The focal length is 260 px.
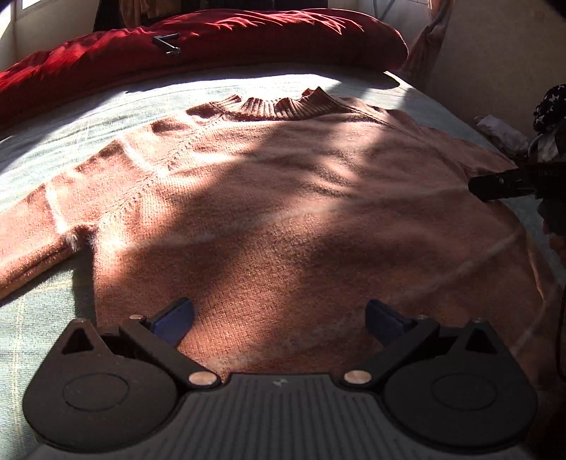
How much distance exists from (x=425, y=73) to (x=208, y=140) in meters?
2.00

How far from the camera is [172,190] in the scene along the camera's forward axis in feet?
0.65

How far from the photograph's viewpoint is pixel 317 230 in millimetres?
182

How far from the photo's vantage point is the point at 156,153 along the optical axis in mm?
239

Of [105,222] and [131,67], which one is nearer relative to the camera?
[105,222]

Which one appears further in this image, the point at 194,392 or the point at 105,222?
the point at 105,222

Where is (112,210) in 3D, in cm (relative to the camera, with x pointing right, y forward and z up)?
(-12.9, 17.3, 2.2)

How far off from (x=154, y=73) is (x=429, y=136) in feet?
1.83

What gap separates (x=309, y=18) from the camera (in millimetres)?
527

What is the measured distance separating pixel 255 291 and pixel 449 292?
0.14m

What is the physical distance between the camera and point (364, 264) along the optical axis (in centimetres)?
17.0

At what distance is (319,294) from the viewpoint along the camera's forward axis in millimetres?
155

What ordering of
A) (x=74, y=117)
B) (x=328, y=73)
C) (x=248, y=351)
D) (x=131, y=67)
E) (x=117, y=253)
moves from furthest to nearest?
(x=328, y=73) → (x=131, y=67) → (x=74, y=117) → (x=117, y=253) → (x=248, y=351)

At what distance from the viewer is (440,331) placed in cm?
8.4

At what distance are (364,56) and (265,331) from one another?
83.2 cm

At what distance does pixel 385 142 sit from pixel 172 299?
292mm

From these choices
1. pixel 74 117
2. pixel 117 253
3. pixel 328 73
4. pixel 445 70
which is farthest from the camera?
pixel 445 70

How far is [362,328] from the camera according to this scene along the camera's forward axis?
0.14m

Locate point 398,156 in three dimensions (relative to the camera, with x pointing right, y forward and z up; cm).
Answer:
(13.8, 27.8, 9.8)

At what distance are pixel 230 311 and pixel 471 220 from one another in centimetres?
24.9

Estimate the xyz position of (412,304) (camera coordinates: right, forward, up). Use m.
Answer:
(0.087, 0.155, -0.043)

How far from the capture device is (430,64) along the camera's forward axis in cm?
136.4

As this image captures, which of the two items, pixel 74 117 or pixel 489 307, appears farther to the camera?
pixel 74 117
